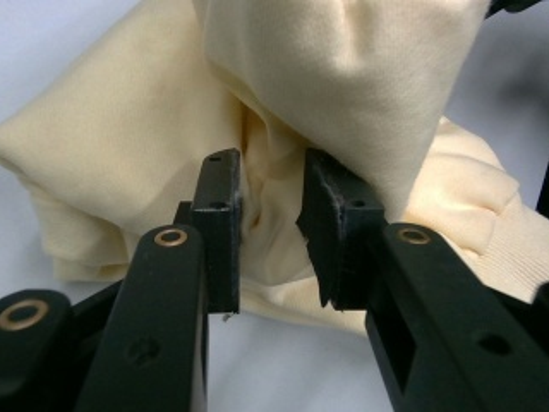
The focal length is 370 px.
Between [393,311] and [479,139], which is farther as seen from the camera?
[479,139]

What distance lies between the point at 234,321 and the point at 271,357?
0.067ft

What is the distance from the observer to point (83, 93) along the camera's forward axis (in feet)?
0.372

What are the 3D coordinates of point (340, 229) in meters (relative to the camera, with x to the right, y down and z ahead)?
(0.014, 0.005, 0.082)

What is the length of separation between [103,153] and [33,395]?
0.263 feet

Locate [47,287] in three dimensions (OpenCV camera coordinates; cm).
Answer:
(-7.9, 2.8, 12.5)

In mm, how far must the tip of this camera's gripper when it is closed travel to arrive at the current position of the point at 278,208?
8

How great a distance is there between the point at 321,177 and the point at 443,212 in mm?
73

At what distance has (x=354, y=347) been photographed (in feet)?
0.518

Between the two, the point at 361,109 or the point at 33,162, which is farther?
the point at 33,162

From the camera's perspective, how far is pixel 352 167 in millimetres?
92

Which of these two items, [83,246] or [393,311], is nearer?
[393,311]

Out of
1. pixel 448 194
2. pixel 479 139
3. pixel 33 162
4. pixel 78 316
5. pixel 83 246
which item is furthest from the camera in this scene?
pixel 479 139

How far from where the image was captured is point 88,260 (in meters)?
0.120

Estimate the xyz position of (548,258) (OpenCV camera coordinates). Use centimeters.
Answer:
(10.4, 2.0, 14.7)

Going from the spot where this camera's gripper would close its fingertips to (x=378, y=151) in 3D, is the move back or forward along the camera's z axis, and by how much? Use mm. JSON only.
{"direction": "back", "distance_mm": 21}

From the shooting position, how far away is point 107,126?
0.373 ft

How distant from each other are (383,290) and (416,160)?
0.106 feet

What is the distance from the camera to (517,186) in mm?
158

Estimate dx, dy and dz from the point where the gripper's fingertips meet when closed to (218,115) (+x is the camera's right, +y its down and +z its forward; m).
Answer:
(-0.016, -0.024, 0.008)

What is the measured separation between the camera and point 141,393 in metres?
0.044

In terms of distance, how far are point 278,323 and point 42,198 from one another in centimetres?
9.8

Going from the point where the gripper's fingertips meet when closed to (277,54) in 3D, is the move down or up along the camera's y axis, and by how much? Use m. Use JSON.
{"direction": "up", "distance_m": 0.027}

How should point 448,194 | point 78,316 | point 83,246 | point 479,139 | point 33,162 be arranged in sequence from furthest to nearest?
point 479,139 → point 448,194 → point 83,246 → point 33,162 → point 78,316

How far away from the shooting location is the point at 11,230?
4.98 inches

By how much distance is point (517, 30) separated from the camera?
0.280m
